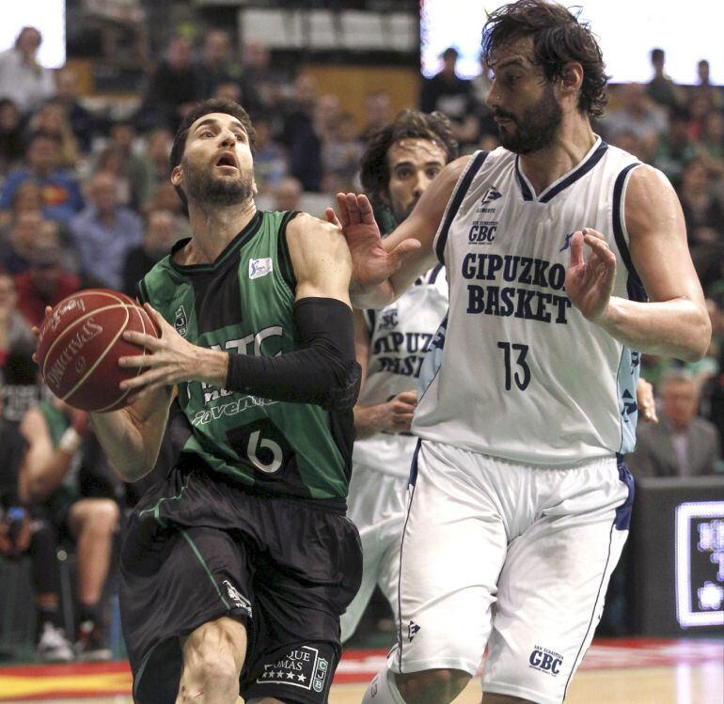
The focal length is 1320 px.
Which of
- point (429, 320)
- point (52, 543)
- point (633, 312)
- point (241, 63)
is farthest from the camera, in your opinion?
point (241, 63)

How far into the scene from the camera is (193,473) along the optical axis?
3828 mm

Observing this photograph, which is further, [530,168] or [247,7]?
[247,7]

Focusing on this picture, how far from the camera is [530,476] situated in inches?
155

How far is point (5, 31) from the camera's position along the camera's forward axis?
13602 millimetres

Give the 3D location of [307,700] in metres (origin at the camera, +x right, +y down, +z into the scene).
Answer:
(-0.14, 0.93, 3.53)

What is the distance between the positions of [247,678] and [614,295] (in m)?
1.54

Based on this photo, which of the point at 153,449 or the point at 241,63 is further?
the point at 241,63

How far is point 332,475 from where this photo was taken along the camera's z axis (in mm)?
3846

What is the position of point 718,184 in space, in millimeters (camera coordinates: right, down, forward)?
(3903, -1831, 14414)

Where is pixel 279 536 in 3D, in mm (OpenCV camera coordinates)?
(-233, 521, 3729)

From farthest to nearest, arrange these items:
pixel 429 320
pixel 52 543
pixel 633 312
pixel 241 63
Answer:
pixel 241 63
pixel 52 543
pixel 429 320
pixel 633 312

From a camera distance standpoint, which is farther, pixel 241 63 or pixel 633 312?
pixel 241 63

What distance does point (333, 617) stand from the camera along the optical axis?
375 centimetres

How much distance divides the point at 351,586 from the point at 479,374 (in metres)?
0.73

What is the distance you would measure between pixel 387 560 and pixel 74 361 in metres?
2.19

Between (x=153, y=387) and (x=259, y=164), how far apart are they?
956 centimetres

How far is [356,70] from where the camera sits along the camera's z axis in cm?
1563

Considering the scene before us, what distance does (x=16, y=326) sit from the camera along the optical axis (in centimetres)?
889

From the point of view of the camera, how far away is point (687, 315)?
359 centimetres

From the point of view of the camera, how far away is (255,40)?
15297mm

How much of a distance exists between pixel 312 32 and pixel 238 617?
12.9 m

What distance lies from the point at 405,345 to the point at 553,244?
1465mm
